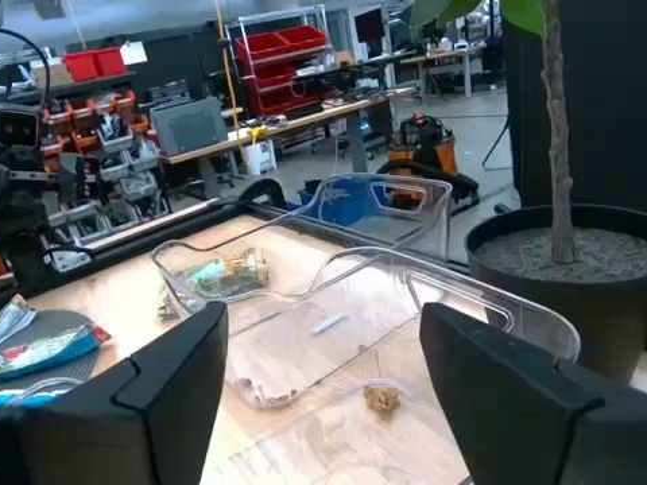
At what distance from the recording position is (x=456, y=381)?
9.1cm

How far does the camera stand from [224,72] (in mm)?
4706

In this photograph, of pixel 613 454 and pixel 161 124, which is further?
pixel 161 124

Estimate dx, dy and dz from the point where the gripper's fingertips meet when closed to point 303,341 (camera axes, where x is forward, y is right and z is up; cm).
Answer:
(28.9, -1.9, -7.1)

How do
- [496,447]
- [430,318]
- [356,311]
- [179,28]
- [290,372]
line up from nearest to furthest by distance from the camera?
1. [496,447]
2. [430,318]
3. [290,372]
4. [356,311]
5. [179,28]

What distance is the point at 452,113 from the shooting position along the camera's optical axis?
5293mm

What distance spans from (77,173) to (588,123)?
1.44m

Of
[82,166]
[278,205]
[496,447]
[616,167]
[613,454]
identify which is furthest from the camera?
[616,167]

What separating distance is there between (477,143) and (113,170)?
3121mm

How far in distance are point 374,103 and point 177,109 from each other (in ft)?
4.06

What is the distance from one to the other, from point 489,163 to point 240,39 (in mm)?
2875

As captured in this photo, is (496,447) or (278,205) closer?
(496,447)

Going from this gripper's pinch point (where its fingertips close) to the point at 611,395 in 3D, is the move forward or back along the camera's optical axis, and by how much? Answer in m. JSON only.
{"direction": "back", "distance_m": 0.044}

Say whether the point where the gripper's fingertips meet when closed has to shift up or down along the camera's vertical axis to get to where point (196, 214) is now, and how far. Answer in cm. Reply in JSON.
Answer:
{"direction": "up", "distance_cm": 7.0}

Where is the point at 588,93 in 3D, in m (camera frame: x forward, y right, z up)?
(1.376, 0.788, 0.446)

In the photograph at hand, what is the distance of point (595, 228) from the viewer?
0.33m

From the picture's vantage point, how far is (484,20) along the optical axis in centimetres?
540.6

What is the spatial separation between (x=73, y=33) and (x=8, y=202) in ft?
14.70

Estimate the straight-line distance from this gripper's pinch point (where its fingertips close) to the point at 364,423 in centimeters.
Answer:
22.4

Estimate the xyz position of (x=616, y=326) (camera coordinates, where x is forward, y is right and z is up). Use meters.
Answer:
(0.267, 0.169, -0.049)

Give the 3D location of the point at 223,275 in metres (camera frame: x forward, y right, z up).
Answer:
(0.514, -0.121, -0.040)

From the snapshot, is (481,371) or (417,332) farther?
(417,332)

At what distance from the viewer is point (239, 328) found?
439 mm

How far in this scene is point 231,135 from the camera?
2390mm

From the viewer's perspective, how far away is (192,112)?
7.191 feet

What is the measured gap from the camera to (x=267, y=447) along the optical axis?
297 millimetres
